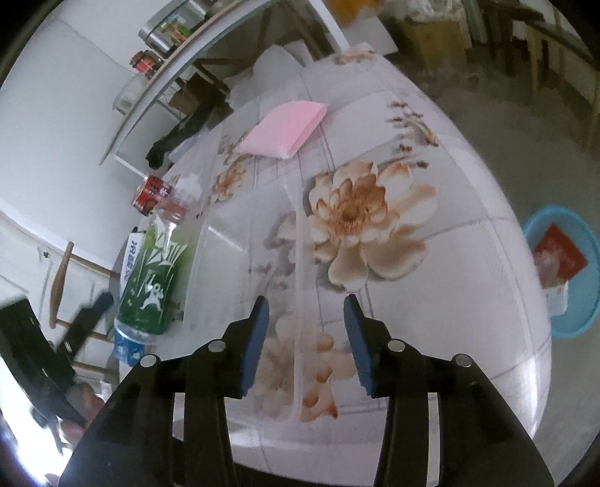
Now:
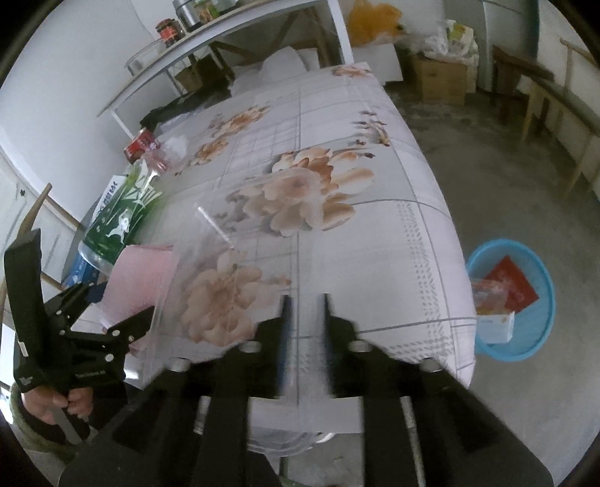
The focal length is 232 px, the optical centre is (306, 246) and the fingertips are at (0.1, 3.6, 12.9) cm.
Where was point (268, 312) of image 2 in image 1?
[352, 385]
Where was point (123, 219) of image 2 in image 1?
[153, 286]
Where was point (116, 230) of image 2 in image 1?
[150, 299]
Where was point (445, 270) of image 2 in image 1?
[527, 296]
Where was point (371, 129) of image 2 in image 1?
[411, 126]
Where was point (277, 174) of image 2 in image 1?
[318, 205]
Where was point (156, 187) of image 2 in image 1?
[180, 240]
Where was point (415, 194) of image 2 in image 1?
[484, 207]
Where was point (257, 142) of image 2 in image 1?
[280, 164]
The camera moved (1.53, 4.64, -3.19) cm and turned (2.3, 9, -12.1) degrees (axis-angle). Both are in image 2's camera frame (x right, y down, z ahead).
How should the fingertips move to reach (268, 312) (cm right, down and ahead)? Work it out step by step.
Match in image 1: (352, 385)
Lens distortion: too large to triangulate
Estimated depth ≈ 15.1 cm
Right of the camera ≈ -2.6 cm
Down from the camera ≈ 4.5 cm
From the fingertips = (right, down, depth) - fingertips = (-2.6, 4.5, 15.1) - (0.1, 3.6, 12.9) = (-2.7, 0.9, 2.2) cm
Between the fingers? no
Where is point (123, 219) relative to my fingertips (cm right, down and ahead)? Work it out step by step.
Match in image 1: (153, 286)
Lens distortion: too large to triangulate
Estimated depth ≈ 22.3 cm
Right of the camera ≈ -23.2 cm
Down from the camera ≈ -3.4 cm
From the fingertips = (right, down, depth) - fingertips = (-23.2, -3.4, 22.3) - (0.1, 3.6, 12.9) = (-23.3, -7.0, 9.4) cm
Between the fingers? no
